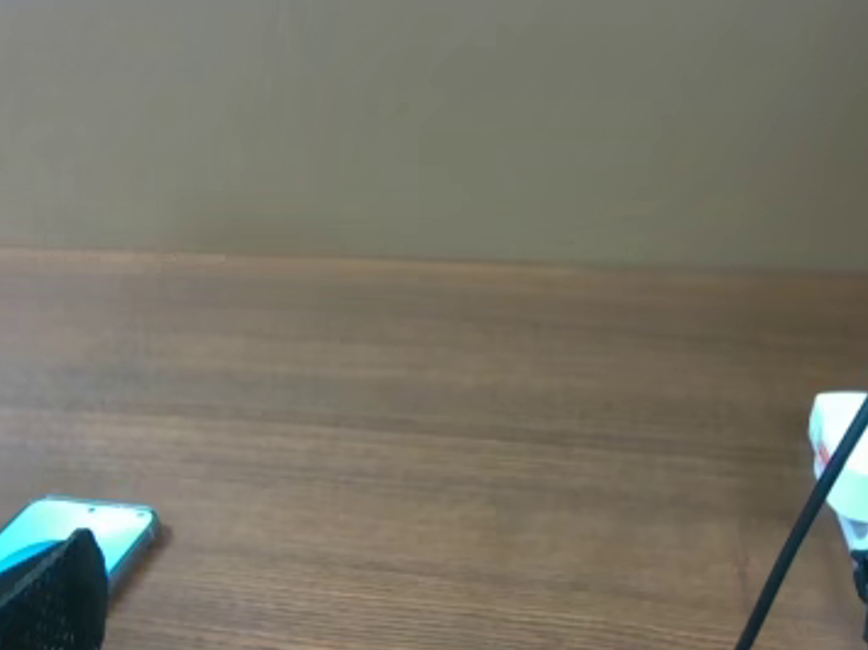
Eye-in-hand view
> What distance separates the phone located at [123, 524] from the camera, in m?
0.357
> What's the sideways correction so the jaws line up with the phone located at [123, 524], in m? Use signs: + is right.
-0.167
